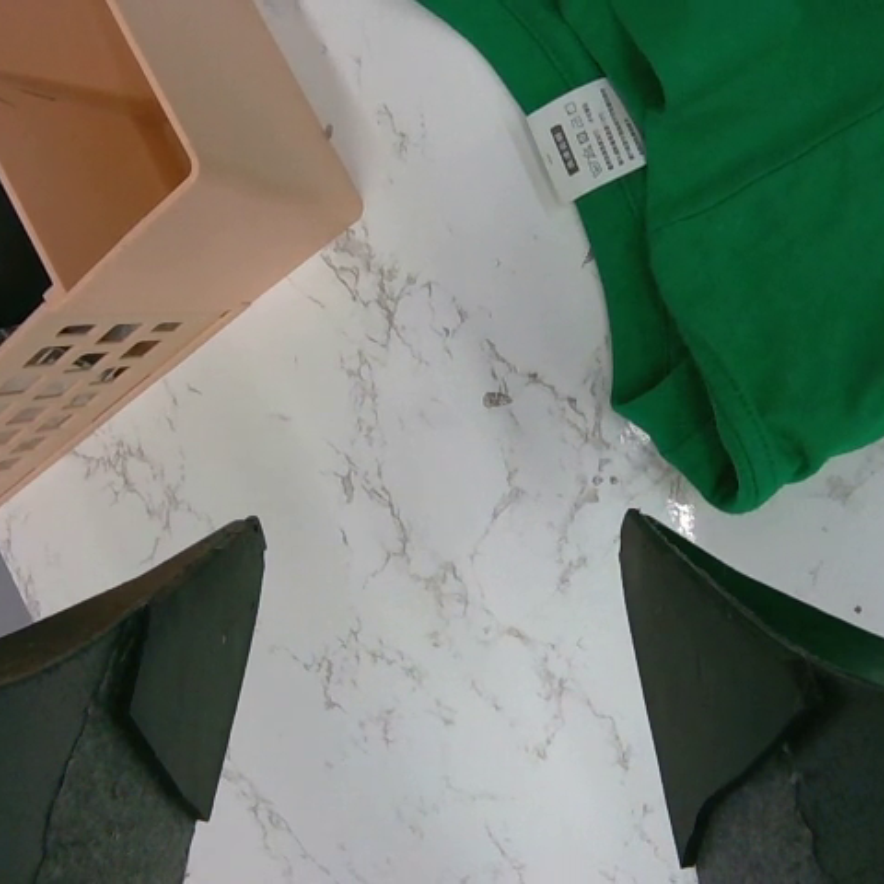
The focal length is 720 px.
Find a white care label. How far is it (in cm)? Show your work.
Location: (586, 133)
Opposite edges: (564, 96), (606, 180)
Size in pixels = √((606 − 564)² + (180 − 96)²) = 94 px
True size ≈ 2.9 cm
Distance = focal length × true size / size in pixels = 720 × 2.9 / 94 = 22.2 cm
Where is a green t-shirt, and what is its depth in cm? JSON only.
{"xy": [811, 256], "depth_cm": 20.3}
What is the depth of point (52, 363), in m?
0.252
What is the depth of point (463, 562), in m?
0.275
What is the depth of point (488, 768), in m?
0.287
